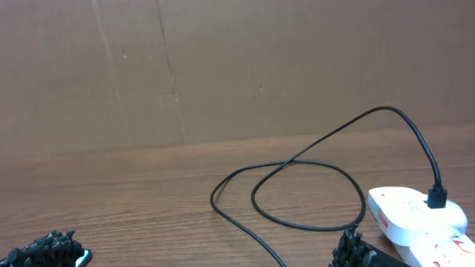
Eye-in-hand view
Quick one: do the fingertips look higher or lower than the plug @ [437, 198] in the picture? The fingertips are lower in the picture.
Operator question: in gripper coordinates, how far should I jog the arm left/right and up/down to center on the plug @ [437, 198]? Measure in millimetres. Go 225 mm right and 81 mm down.
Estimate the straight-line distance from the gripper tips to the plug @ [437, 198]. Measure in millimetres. Something like 281 mm.
